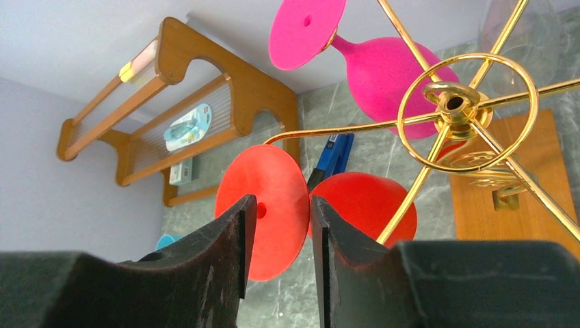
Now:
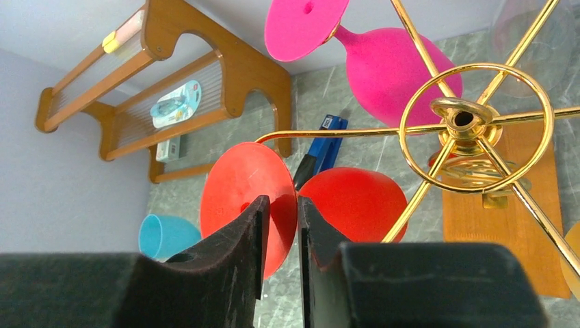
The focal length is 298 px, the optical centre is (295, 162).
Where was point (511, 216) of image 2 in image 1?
[525, 217]
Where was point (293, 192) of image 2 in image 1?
moved
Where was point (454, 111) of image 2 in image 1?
[445, 97]
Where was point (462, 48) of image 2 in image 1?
hidden
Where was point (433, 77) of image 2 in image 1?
[425, 71]
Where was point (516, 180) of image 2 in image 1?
[510, 157]
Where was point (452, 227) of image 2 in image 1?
[465, 232]
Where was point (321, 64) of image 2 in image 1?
[325, 82]
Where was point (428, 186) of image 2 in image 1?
[427, 172]
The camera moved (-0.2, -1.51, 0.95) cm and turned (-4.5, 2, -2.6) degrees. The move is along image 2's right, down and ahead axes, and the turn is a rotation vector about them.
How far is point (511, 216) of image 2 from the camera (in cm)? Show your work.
In image 1: (525, 217)
Lens distortion: small
With the camera's turn undone = (525, 217) rotated by (4.5, -2, 2.6) degrees = (504, 202)
Disparity in y = 202 - 216 = -14 px
Pixels from centre = 202 - 162 = 40 px
Depth = (focal length × move down - pixels from centre × move ahead) / disparity = (298 × (-1.51) - 40 × 0.95) / (-14) = (-449.98 - 38) / (-14) = -487.98 / (-14) = 34.9 cm
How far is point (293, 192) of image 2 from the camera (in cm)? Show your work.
In image 1: it moved, so can't triangulate
Depth by eye ≈ 14.2 cm
